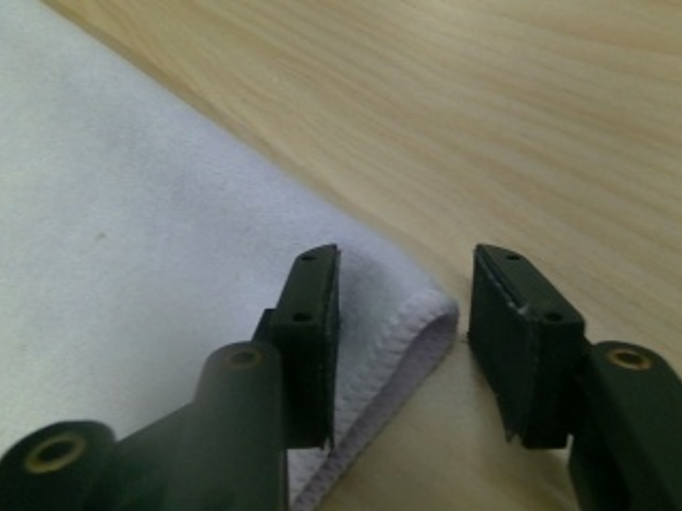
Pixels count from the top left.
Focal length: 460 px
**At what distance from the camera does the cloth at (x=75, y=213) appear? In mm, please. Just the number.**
149

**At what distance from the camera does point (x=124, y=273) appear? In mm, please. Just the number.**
126

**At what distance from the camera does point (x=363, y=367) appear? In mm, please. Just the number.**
87

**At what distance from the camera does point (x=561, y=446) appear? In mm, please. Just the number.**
72

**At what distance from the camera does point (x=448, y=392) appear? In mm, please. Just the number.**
104

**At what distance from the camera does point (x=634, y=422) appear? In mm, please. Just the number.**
53

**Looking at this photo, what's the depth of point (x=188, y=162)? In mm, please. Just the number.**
141

